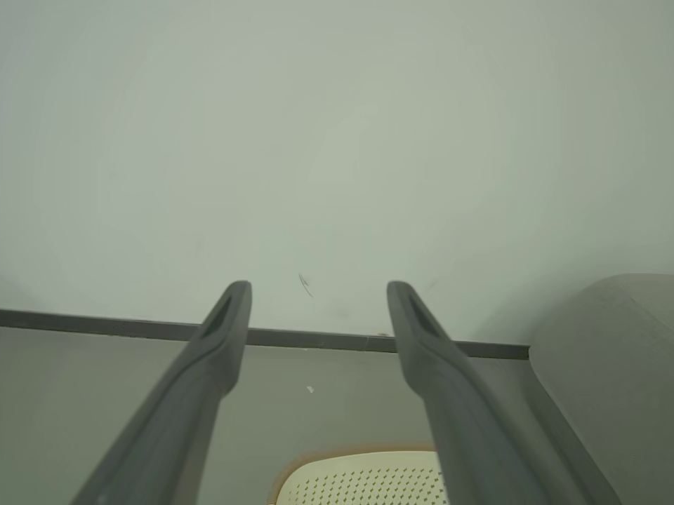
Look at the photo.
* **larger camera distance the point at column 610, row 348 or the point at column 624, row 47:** the point at column 610, row 348
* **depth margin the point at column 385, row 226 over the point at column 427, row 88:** 129 mm
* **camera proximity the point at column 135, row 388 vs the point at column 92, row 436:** the point at column 92, row 436
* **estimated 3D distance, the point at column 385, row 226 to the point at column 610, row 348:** 389 mm
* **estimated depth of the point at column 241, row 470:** 505 mm
